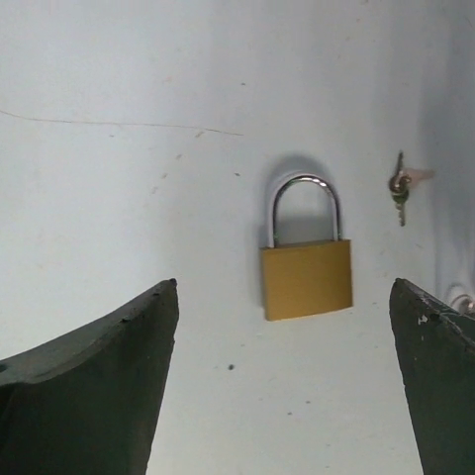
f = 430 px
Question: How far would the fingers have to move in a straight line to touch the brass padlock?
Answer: 14.4 cm

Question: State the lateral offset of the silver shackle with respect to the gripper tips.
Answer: right 1.3 cm

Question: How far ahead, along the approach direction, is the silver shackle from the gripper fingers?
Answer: 14.3 cm

